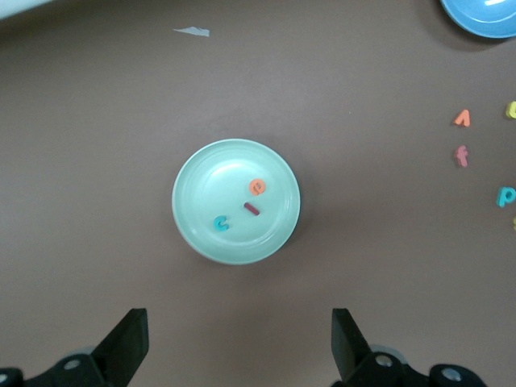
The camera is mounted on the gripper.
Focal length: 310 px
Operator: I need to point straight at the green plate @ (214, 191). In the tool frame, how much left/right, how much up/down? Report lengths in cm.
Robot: 6.5 to the left, 4.2 up
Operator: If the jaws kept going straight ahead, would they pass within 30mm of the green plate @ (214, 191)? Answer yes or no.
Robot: no
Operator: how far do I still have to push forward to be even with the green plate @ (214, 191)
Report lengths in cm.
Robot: 34.2
